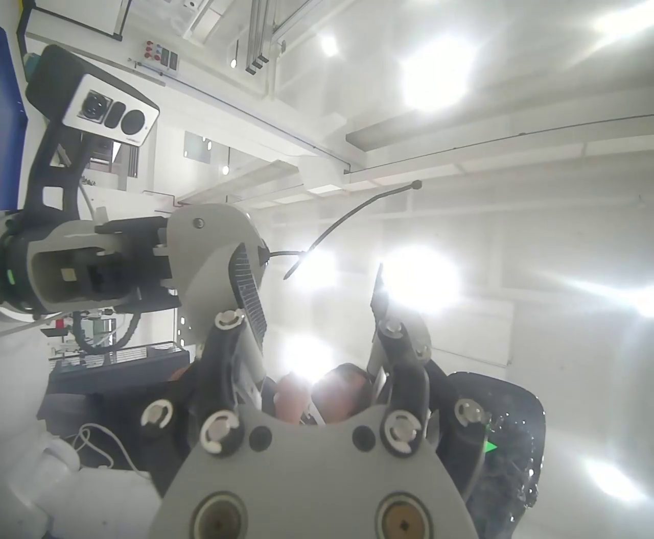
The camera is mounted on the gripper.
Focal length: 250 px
What is the distance between the surface at (470, 237) and the surface at (521, 61), measured point to point?
Answer:
Straight line: 10.9 feet.
Depth to the surface at (260, 8), please.
Answer:
It's 13.3 feet away.
How far is the surface at (470, 237) from me, looking through this camera?
Answer:
17.9 feet or so.
How far does the camera sit from the surface at (228, 94)?
Answer:
Maybe 13.9 feet.
Given the surface at (337, 57) and the surface at (222, 78), return the one farther from the camera.
Answer:
My answer is the surface at (337, 57).
How far is the surface at (337, 57) from the surface at (260, 8)?
Answer:
Roughly 5.4 feet.
